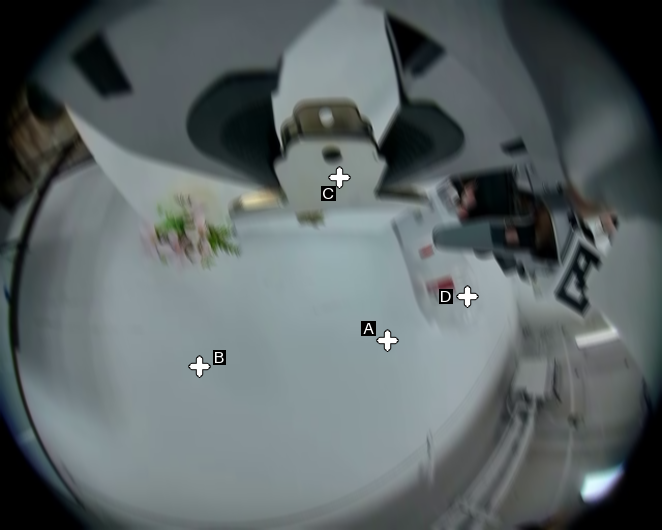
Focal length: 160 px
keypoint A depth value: 669 millimetres
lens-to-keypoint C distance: 64 millimetres
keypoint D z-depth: 632 millimetres
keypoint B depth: 367 millimetres
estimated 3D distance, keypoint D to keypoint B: 1162 millimetres
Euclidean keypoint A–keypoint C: 766 millimetres
